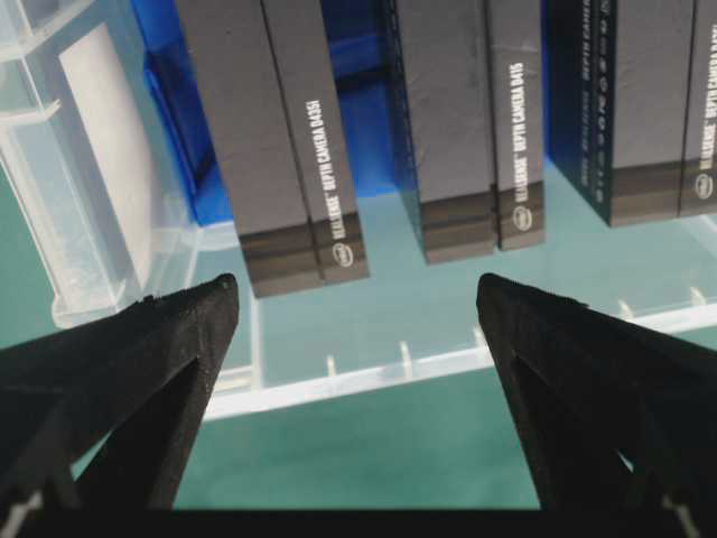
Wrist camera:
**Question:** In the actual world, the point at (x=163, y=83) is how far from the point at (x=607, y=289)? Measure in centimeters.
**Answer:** 22.5 cm.

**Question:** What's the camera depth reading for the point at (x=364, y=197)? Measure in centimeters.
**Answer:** 40.1 cm.

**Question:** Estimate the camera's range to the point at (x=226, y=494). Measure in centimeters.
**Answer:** 52.1 cm.

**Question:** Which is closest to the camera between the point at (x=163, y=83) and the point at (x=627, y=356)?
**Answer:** The point at (x=627, y=356).

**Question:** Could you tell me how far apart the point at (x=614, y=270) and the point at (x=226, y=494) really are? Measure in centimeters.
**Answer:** 33.2 cm.

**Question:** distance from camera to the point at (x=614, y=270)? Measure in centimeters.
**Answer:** 32.4 cm.

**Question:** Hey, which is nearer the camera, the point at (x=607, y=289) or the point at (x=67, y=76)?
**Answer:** The point at (x=67, y=76).

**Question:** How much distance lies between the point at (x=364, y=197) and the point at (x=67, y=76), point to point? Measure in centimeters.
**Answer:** 19.2 cm.

